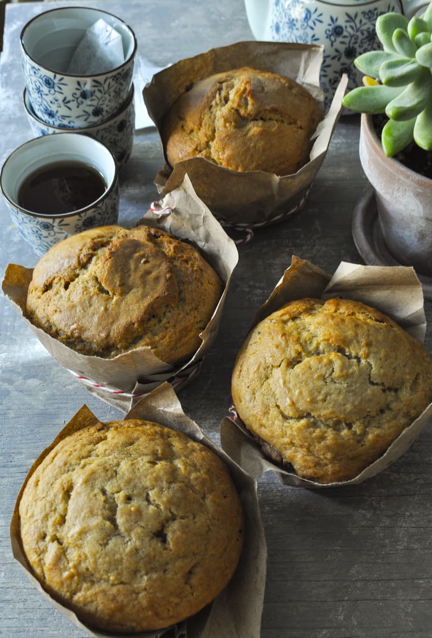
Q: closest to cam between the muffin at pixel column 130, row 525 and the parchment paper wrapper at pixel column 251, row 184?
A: The muffin is in front.
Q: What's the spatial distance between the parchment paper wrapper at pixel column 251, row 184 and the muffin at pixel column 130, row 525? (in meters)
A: Around 0.207 m, point to point.
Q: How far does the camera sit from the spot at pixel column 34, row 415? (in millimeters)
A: Estimated at 534 mm.
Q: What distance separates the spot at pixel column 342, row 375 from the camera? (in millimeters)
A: The camera is 480 mm from the spot at pixel column 342, row 375.
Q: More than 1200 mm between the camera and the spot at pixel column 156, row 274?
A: nope
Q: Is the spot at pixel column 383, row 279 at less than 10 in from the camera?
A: nope
